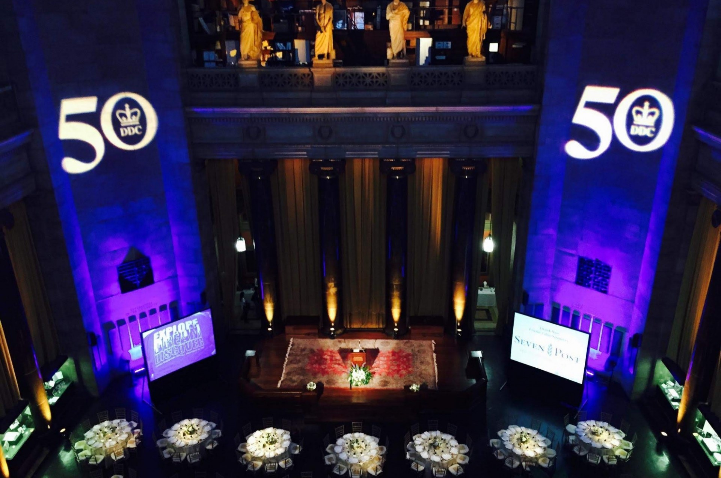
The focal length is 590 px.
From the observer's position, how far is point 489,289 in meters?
21.6

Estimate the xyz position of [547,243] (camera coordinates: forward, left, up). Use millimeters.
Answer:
(16328, -5209, -120)

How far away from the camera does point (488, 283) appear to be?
20.2 metres

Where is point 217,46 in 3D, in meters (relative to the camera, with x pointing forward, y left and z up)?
(20.41, 4.98, 6.72)

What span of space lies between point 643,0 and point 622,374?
9.52 meters

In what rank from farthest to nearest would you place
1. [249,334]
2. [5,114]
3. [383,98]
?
[249,334] > [383,98] > [5,114]

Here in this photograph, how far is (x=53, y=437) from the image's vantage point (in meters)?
14.5

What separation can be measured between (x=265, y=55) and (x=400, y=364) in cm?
1152

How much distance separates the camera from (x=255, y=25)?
15258 millimetres

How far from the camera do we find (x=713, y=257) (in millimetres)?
13258

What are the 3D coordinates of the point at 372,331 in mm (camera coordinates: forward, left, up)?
(19094, -398, -3006)

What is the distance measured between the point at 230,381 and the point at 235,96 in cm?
802

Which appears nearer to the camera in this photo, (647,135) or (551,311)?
(647,135)

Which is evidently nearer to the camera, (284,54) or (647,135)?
(647,135)

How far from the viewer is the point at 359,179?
1767cm

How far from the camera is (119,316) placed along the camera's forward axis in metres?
16.3

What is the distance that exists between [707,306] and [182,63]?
14.0 m

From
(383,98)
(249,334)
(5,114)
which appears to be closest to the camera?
(5,114)

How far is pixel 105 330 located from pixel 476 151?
11285mm

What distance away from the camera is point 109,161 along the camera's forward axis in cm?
1512

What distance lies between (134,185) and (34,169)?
2.50 m

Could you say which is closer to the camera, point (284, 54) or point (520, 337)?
point (520, 337)

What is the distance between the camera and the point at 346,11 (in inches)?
754
